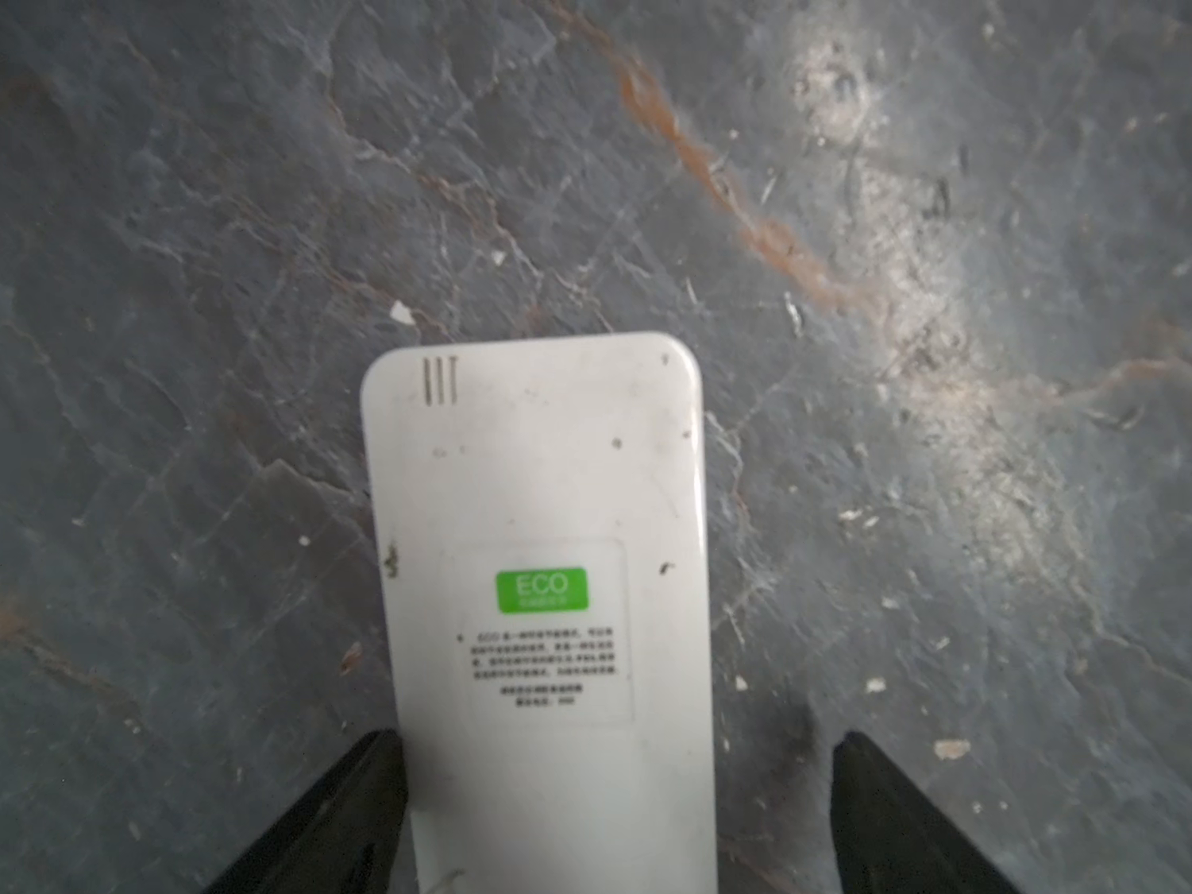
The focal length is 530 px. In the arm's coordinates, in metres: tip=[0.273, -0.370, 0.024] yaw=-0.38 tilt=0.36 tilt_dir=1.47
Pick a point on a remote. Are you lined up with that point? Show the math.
Remote: pixel (544, 578)
Where the gripper would land: (610, 769)
Offset right in the image ≈ -0.011 m
Offset up in the image ≈ 0.033 m
Image right, in the arm's axes = (cos(yaw), sin(yaw)) = (cos(-0.38), sin(-0.38)) = (0.929, -0.371)
Image up, in the arm's axes = (-sin(yaw), cos(yaw)) = (0.371, 0.929)
Move = offset right × image right + offset up × image up = -0.011 × (0.929, -0.371) + 0.033 × (0.371, 0.929) = (0.002, 0.035) m
New position = tip + move = (0.273, -0.370) + (0.002, 0.035) = (0.275, -0.335) m
Distance to move = √(0.002² + 0.035²) = 0.035 m
Lined up (within 0.02 m)? 0.035 ≥ 0.02, so no
